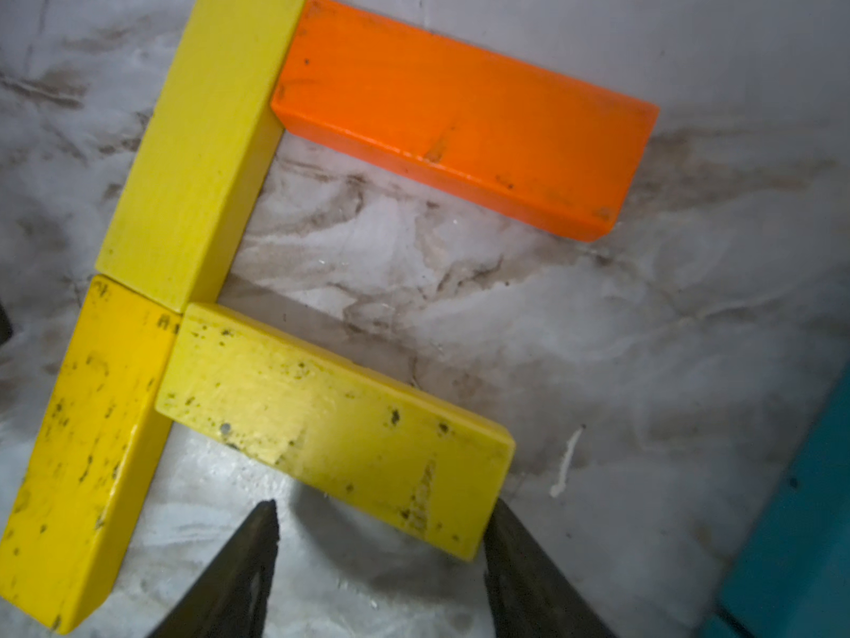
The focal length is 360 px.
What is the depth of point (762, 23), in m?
0.09
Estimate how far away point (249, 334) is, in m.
0.09
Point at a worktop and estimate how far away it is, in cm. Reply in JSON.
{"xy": [430, 265], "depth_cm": 10.0}
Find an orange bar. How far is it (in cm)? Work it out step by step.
Location: (463, 116)
Edge pixels: (283, 62), (632, 178)
Apparent size = sqrt((632 - 283)^2 + (178 - 62)^2) = 368 px
Real size: about 8.9 cm
Depth = focal length * real size / apparent size = 360 * 8.9 / 368 = 8.7 cm
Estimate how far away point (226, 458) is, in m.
0.11
